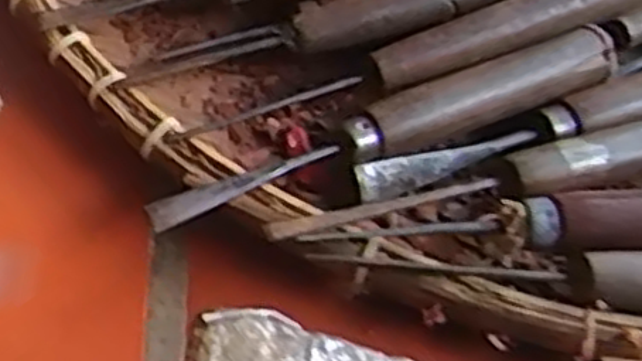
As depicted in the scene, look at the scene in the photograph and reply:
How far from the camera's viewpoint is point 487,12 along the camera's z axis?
32.8 centimetres

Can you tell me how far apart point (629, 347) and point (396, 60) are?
11.5cm

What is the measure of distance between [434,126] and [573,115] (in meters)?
0.052

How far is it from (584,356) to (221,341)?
123 millimetres

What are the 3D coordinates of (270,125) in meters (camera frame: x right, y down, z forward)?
(-0.017, -0.019, 0.327)

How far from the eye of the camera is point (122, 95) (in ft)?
1.010

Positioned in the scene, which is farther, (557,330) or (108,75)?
(108,75)

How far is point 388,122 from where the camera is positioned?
0.992ft

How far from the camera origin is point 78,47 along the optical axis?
31.8 centimetres

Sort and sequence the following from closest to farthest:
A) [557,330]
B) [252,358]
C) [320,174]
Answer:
[252,358] < [557,330] < [320,174]

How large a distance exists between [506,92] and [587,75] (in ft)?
0.105

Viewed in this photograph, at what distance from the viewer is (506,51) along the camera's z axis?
0.331m

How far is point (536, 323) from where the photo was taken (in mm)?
278

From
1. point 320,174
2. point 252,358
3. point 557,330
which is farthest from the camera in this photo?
point 320,174

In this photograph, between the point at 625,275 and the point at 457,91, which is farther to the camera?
the point at 457,91

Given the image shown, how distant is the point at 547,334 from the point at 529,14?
0.113 meters

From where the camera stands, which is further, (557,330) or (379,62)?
(379,62)

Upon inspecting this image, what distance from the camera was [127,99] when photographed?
30.7 centimetres

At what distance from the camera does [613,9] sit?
0.353m

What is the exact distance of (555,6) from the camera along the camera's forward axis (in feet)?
1.094

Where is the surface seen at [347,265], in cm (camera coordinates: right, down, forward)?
(0.8, 2.5, 28.1)

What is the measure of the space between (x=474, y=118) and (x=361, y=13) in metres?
0.053

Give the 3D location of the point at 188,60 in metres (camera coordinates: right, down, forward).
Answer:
(-0.047, -0.043, 0.339)
